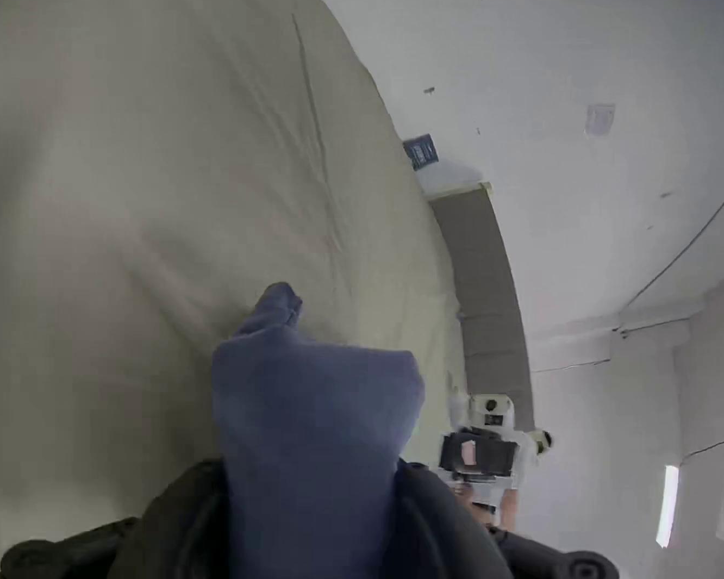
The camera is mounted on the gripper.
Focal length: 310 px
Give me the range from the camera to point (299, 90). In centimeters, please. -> Roughly 28.6 cm from the viewpoint.
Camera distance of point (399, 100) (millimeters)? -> I'd say 1063 mm.
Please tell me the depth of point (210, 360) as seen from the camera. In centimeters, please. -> I'd say 13.0 cm.
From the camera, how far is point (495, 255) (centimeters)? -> Roughly 131.1 cm.
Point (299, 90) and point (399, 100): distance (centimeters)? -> Approximately 95.9 cm.
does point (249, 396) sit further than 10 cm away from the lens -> No
